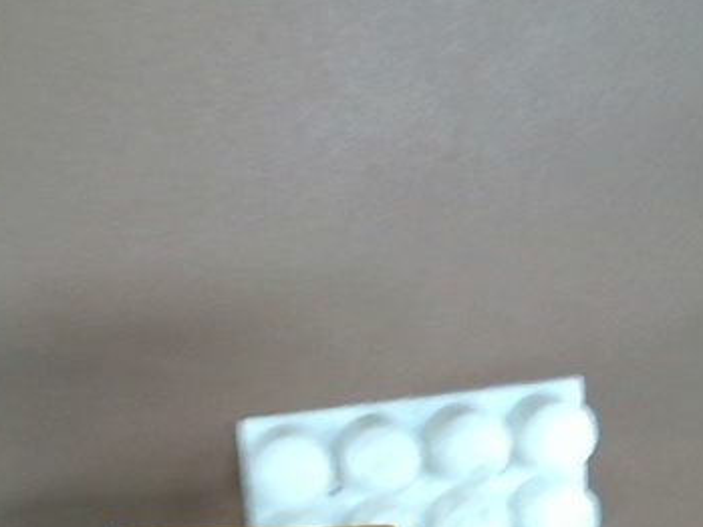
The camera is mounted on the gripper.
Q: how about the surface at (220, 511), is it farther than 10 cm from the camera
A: yes
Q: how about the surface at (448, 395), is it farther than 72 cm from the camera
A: no
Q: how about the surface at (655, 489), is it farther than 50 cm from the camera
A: no
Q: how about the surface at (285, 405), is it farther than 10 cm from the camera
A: yes
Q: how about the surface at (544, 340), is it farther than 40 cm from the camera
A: no
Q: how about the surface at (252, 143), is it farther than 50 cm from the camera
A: no
